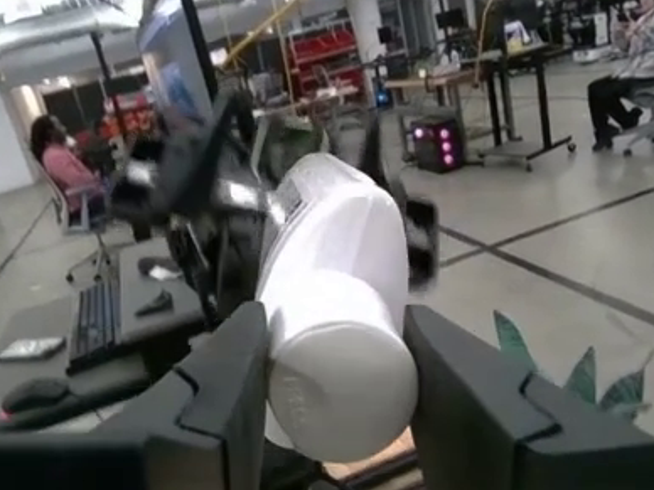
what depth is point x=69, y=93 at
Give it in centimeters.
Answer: 527.9
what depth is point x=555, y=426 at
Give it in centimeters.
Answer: 6.3
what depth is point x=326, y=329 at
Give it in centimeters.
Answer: 9.1
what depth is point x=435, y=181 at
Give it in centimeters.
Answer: 522.3
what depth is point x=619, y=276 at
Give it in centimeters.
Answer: 294.9
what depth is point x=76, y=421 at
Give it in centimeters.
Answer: 98.4
